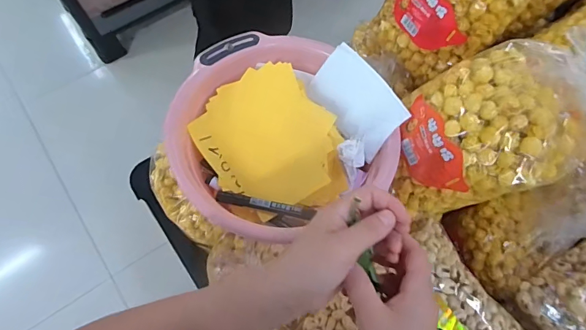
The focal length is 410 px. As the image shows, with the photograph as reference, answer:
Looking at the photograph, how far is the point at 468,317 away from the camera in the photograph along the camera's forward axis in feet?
1.682

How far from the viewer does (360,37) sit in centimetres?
68.8

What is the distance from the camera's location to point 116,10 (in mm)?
1518

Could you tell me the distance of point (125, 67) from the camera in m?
1.765

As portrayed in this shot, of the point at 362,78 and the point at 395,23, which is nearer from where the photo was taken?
the point at 362,78

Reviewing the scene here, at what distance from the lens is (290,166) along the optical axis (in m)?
0.533

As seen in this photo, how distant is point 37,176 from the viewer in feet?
7.178

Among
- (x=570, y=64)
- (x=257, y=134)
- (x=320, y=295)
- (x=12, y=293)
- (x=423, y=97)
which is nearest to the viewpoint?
(x=320, y=295)

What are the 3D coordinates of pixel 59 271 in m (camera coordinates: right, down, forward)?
(-1.301, 0.593, 2.288)

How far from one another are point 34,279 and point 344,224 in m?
2.398

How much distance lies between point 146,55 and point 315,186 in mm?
1515

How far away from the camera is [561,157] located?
0.456 metres

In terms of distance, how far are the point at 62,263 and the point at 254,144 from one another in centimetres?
223.2

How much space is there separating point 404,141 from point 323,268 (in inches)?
9.21

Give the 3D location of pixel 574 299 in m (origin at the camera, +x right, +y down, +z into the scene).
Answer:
(0.334, 0.160, 0.488)

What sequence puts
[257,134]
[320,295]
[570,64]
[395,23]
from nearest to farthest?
[320,295] → [570,64] → [257,134] → [395,23]

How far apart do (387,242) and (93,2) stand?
4.764 feet

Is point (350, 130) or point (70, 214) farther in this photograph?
point (70, 214)

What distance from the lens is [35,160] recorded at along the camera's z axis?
7.203 ft

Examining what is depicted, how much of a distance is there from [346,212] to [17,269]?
241.6cm

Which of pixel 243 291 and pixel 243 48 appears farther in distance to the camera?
pixel 243 48

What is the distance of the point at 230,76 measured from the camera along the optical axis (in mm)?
555

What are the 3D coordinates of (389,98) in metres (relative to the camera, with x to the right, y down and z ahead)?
(0.121, -0.083, 0.513)
